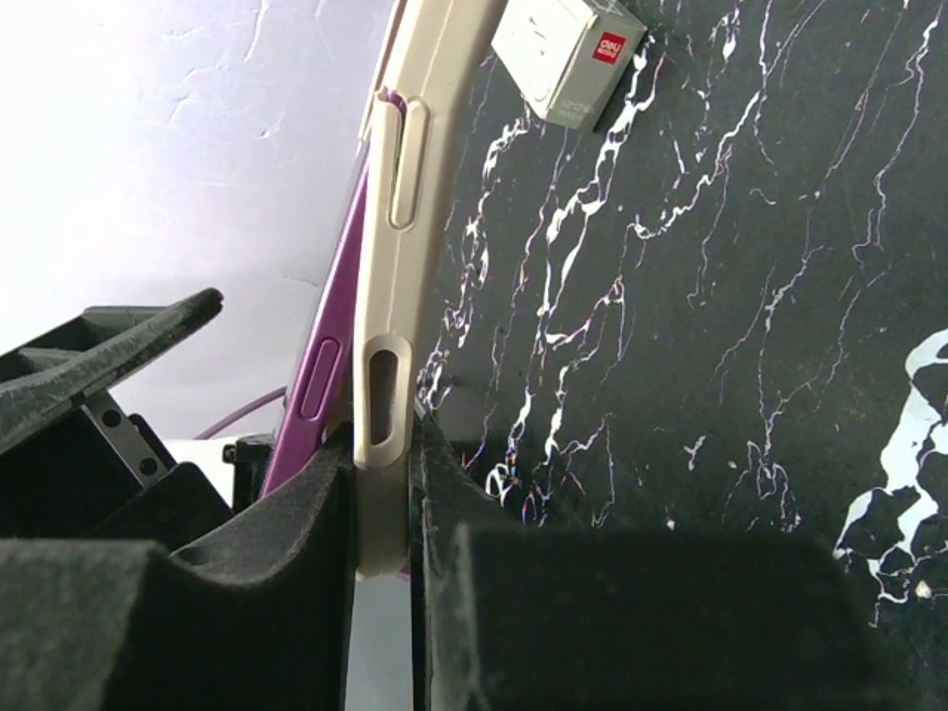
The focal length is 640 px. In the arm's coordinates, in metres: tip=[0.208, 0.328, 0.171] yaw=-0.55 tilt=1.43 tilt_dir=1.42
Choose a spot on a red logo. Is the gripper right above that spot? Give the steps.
Red logo: pixel (612, 43)
Where the gripper would land: (847, 460)
Gap right in the picture ≈ -0.058 m
Gap up in the picture ≈ 0.202 m
Picture right, in the arm's axes = (cos(yaw), sin(yaw)) = (cos(-0.55), sin(-0.55)) = (0.853, -0.523)
Picture up, in the arm's axes = (-sin(yaw), cos(yaw)) = (0.523, 0.853)
Move = gap right × picture right + gap up × picture up = -0.058 × (0.853, -0.523) + 0.202 × (0.523, 0.853) = (0.056, 0.203) m
Goal = tip + move = (0.208, 0.328) + (0.056, 0.203) = (0.264, 0.531) m
Distance to move = √(0.056² + 0.203²) = 0.211 m
Lined up (within 0.02 m)? 0.211 ≥ 0.02, so no
